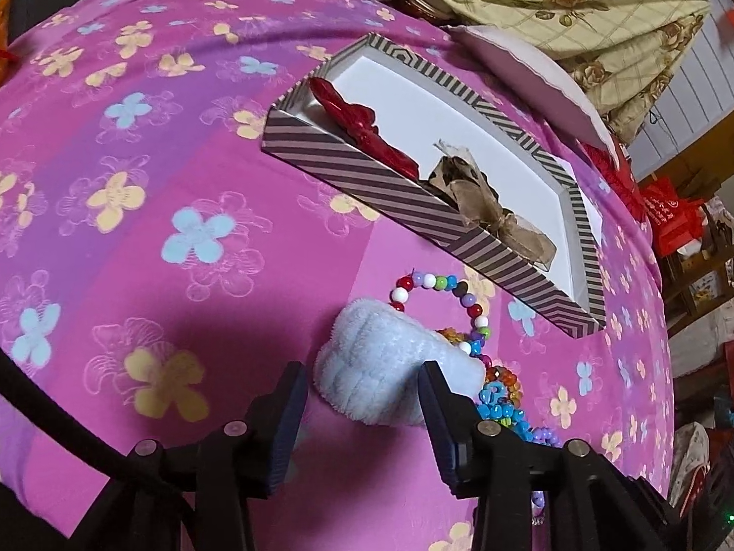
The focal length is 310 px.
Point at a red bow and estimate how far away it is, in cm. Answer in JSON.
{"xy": [357, 119], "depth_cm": 20.1}
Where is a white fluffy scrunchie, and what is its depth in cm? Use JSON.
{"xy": [368, 364], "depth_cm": 12.1}
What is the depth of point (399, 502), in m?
0.14
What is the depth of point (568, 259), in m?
0.31
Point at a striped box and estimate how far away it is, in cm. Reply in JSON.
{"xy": [323, 153], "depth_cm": 17.6}
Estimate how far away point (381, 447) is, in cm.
15.0
